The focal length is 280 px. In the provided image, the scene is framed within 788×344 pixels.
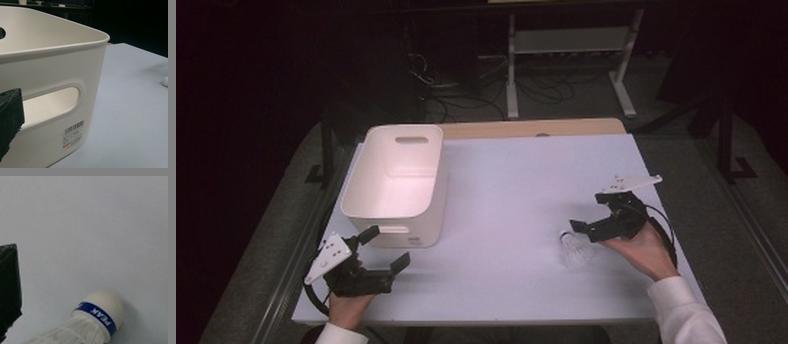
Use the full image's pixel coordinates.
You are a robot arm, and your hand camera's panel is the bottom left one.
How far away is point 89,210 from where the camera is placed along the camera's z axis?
0.216 m

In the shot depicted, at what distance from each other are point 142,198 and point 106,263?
6.1cm

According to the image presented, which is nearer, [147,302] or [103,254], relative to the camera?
[147,302]

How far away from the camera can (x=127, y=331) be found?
0.166 m

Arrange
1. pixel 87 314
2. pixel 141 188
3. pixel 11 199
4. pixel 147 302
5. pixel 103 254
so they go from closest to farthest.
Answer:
pixel 87 314, pixel 147 302, pixel 103 254, pixel 141 188, pixel 11 199

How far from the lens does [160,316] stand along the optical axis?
0.164 m

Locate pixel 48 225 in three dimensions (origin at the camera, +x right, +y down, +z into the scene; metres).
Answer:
(-0.026, -0.026, 0.217)

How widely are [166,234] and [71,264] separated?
0.068 metres

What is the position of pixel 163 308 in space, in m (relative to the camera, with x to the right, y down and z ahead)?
(0.048, 0.029, 0.166)

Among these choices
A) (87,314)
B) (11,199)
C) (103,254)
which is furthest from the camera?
(11,199)

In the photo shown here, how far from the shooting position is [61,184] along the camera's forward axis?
236 millimetres

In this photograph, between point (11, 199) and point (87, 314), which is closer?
point (87, 314)

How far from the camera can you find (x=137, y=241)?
19.3 cm

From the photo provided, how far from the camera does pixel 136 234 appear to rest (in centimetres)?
19.5

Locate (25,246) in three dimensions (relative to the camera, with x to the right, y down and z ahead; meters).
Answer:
(-0.042, -0.010, 0.212)

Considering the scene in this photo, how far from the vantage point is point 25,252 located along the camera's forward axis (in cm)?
21.0

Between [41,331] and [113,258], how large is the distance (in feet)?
0.208

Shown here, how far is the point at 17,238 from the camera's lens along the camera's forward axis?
21.7 cm

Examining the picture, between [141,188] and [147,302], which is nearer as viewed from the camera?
[147,302]

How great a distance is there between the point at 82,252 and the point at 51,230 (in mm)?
32

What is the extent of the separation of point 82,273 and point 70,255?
0.017 m

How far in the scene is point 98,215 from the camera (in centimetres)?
21.2

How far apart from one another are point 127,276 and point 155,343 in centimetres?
4.5
